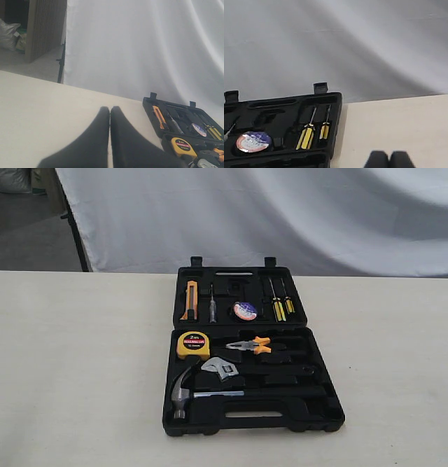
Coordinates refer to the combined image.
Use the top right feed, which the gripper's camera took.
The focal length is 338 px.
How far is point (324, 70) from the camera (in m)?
1.140
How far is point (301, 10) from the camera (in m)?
1.068
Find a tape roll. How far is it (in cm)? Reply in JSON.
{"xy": [254, 142], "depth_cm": 53.9}
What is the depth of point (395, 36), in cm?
106.7
